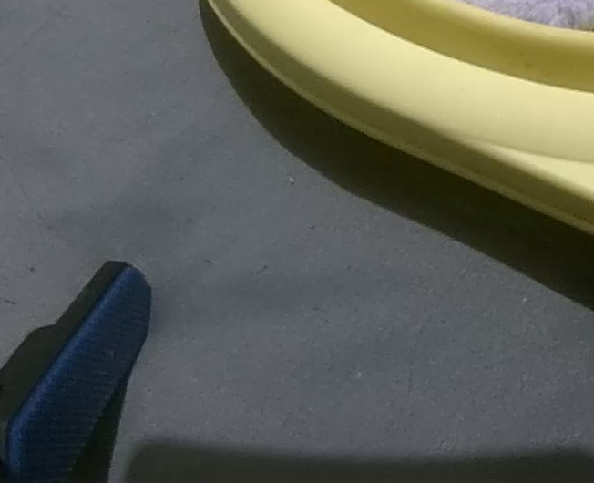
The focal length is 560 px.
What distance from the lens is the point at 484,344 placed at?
10.1cm

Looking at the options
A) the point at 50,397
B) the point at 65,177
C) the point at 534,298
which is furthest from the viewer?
the point at 65,177

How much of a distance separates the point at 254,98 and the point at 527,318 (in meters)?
0.077

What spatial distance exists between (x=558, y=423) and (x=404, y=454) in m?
0.029

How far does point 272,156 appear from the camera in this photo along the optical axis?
0.396 feet

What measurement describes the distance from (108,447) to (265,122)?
0.078 meters

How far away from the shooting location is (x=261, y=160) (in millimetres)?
121

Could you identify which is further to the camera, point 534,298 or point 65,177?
point 65,177

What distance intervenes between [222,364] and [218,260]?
2.1cm

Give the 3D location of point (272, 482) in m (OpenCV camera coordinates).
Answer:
(-0.006, 0.044, 0.096)

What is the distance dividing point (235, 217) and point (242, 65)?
4.1cm

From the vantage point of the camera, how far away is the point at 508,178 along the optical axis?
8.4cm

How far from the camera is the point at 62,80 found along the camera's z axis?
136 mm

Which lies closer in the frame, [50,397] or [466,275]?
[50,397]

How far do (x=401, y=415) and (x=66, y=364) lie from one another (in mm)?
58

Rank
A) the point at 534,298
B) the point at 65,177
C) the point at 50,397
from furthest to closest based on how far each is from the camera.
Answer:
1. the point at 65,177
2. the point at 534,298
3. the point at 50,397

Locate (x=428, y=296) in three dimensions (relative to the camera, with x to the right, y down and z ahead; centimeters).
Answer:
(2.5, 1.1, 10.5)

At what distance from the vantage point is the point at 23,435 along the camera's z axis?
72 millimetres

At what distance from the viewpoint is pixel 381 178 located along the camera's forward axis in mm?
116

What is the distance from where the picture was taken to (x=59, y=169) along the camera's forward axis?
0.411 ft

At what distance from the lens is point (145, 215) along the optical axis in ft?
0.389

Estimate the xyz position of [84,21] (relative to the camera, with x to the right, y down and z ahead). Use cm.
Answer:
(-6.3, -6.0, 14.5)

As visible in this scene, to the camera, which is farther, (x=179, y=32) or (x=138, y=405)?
(x=179, y=32)
